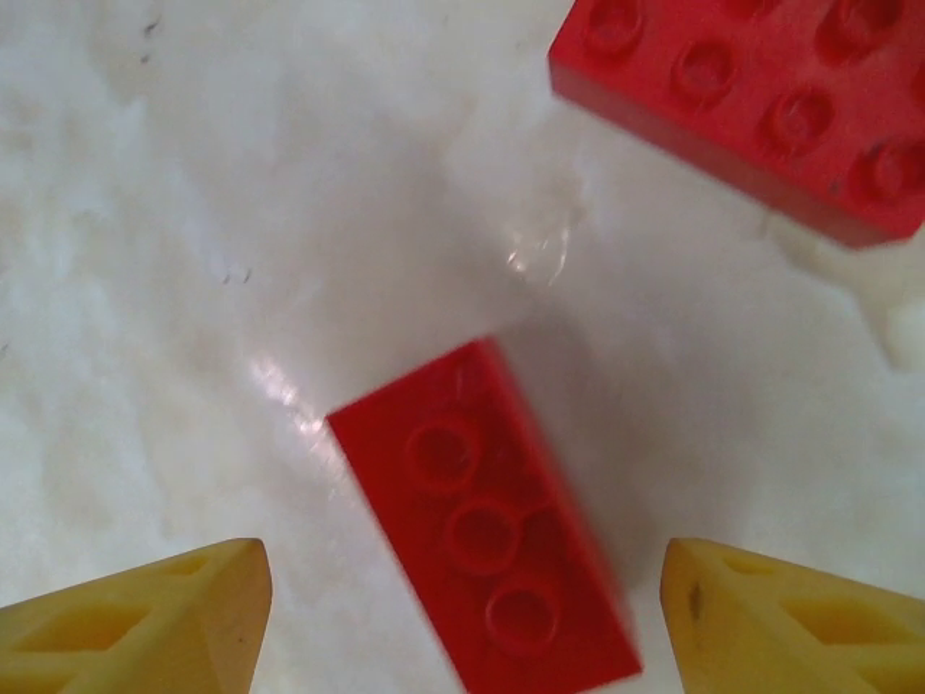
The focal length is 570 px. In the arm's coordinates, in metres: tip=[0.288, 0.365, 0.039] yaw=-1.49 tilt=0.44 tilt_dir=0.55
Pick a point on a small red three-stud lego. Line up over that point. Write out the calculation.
Small red three-stud lego: pixel (484, 537)
Spot straight below the gripper: (473, 553)
Gap right in the image: about 0.001 m
Gap up in the image: about 0.003 m
Image right, in the arm's axes = (cos(yaw), sin(yaw)) = (cos(-1.49), sin(-1.49)) = (0.081, -0.997)
Image up, in the arm's axes = (-sin(yaw), cos(yaw)) = (0.997, 0.081)
Move = gap right * image right + gap up * image up = 0.001 * (0.081, -0.997) + 0.003 * (0.997, 0.081) = (0.003, -0.001) m
New position = tip + move = (0.288, 0.365) + (0.003, -0.001) = (0.291, 0.364) m
Length of the move = sqrt(0.003^2 + (-0.001)^2) = 0.003 m
Already lined up (within 0.02 m)? 0.003 < 0.02, so yes
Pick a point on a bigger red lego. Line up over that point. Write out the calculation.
Bigger red lego: pixel (752, 87)
Spot straight below the gripper: (473, 553)
Gap right in the image: about 0.043 m
Gap up in the image: about 0.076 m
Image right, in the arm's axes = (cos(yaw), sin(yaw)) = (cos(-1.49), sin(-1.49)) = (0.081, -0.997)
Image up, in the arm's axes = (-sin(yaw), cos(yaw)) = (0.997, 0.081)
Move = gap right * image right + gap up * image up = 0.043 * (0.081, -0.997) + 0.076 * (0.997, 0.081) = (0.079, -0.037) m
New position = tip + move = (0.288, 0.365) + (0.079, -0.037) = (0.367, 0.328) m
Length of the move = sqrt(0.079^2 + (-0.037)^2) = 0.087 m
Already lined up (within 0.02 m)? 0.087 >= 0.02, so no
